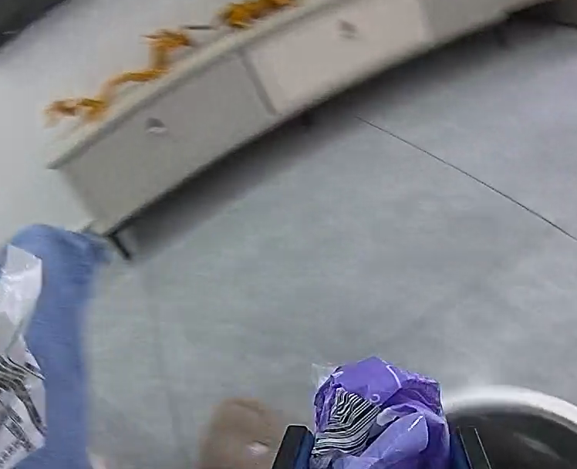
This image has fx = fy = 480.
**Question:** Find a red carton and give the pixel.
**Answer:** not visible

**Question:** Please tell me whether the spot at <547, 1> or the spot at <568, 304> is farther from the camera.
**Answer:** the spot at <547, 1>

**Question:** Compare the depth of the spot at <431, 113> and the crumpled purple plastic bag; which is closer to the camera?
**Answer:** the crumpled purple plastic bag

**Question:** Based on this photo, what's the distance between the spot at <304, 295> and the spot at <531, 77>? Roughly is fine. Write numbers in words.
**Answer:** one thousand nineteen millimetres

